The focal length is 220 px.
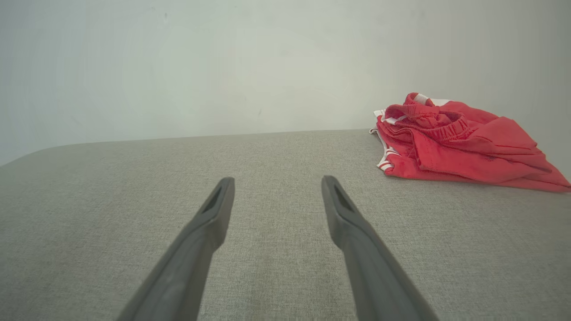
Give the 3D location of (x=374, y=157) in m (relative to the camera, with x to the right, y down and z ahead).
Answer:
(0.132, -0.029, 0.329)

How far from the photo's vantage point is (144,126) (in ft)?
2.137

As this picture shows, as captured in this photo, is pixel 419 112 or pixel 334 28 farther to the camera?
pixel 334 28

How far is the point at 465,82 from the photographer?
0.532 metres

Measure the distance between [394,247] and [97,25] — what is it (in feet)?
2.583

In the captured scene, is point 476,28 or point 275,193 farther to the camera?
point 476,28

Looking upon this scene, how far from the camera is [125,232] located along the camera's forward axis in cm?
22.8

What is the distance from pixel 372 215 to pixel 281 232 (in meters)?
0.097

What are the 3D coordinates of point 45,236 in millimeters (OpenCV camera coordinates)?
(-264, 65, 228)

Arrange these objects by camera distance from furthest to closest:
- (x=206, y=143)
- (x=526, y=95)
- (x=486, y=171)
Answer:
(x=526, y=95), (x=206, y=143), (x=486, y=171)

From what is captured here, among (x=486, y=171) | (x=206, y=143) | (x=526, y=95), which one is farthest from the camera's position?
(x=526, y=95)

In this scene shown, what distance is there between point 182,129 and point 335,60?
46.7 centimetres

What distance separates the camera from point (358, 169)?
30.4 cm

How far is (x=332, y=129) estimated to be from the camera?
62.3 centimetres

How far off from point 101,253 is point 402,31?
66.5cm

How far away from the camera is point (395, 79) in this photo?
545 millimetres

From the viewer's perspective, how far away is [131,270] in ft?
0.634

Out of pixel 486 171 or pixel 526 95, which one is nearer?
pixel 486 171

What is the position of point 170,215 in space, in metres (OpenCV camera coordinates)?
(-0.129, 0.043, 0.244)

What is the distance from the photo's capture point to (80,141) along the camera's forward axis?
26.91 inches

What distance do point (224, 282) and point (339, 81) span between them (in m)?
0.535

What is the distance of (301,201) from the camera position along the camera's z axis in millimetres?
253

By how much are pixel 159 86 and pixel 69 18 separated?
26.0 centimetres
